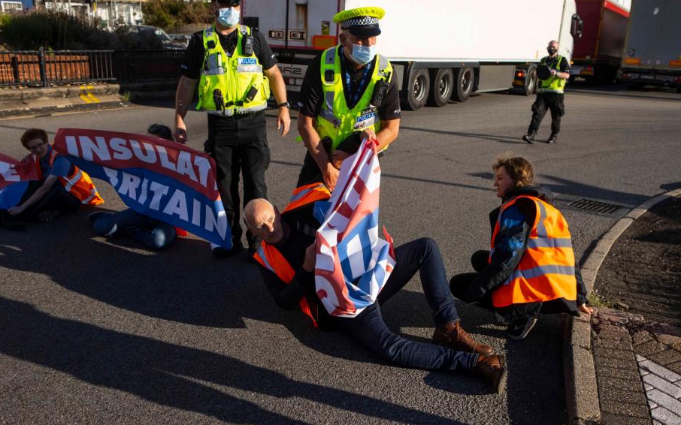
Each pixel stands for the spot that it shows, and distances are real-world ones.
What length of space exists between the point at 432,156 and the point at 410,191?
243cm

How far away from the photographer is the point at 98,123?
11.7 meters

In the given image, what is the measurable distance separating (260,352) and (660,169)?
26.9 ft

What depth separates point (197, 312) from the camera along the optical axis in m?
4.29

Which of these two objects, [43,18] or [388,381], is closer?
[388,381]

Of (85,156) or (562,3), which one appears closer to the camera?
(85,156)

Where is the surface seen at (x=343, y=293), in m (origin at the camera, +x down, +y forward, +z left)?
(0.45, 3.48, -0.01)

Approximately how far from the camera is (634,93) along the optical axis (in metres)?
24.4

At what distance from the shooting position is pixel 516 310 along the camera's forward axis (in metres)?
3.91

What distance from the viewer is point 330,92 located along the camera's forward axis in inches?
164

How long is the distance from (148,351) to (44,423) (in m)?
0.80

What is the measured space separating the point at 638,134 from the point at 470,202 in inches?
303

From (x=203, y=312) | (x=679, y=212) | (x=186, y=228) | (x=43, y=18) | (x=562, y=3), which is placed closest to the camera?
(x=203, y=312)

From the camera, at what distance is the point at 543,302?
3.90 meters

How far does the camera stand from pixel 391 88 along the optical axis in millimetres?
4286

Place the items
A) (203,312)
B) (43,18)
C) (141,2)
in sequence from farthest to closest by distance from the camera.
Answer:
(141,2)
(43,18)
(203,312)

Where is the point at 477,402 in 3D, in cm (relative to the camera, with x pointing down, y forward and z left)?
(102, 337, -73)

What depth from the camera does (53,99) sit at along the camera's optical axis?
1314cm

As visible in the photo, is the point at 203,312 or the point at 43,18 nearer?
the point at 203,312

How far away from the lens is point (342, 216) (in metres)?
3.52

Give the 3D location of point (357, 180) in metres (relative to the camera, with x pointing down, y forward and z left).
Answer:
(-0.18, 3.55, -0.10)

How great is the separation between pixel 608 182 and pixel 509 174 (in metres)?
5.28

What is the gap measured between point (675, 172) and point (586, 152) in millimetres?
1622
